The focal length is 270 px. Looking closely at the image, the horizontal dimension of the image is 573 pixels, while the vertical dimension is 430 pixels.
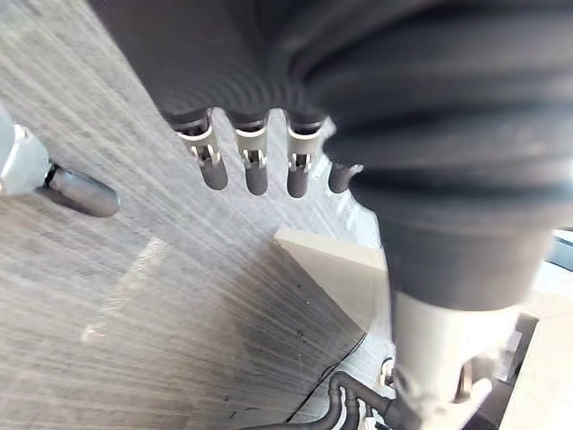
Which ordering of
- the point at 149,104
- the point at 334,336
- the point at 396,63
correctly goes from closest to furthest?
the point at 396,63, the point at 149,104, the point at 334,336

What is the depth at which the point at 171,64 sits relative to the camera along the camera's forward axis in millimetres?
73

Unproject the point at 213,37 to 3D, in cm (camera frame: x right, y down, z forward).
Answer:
(-1.9, -4.3, 6.3)

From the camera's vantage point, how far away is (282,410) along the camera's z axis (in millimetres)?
1193

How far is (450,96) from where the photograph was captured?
0.051 meters

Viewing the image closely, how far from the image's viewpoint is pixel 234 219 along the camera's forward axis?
80.1 centimetres

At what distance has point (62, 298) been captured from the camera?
21.28 inches

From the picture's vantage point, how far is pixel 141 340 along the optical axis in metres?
0.670

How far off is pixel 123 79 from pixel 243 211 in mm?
420

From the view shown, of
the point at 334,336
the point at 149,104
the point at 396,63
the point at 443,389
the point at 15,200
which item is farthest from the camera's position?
the point at 334,336

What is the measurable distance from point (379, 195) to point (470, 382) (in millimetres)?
150

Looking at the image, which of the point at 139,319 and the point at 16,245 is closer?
the point at 16,245

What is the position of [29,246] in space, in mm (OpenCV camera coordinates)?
(-485, 50, 488)

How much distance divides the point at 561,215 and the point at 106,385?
2.808 ft

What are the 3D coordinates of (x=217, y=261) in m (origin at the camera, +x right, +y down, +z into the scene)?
(-0.227, 0.119, 0.786)

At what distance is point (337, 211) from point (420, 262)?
45.02 inches

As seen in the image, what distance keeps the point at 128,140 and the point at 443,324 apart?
65.7 cm

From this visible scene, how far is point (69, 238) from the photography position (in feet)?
1.738

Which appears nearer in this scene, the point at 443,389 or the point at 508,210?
the point at 508,210

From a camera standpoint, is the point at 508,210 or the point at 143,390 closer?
the point at 508,210

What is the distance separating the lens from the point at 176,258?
0.698 meters

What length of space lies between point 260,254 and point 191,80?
845 millimetres

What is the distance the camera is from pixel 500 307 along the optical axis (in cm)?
8.1
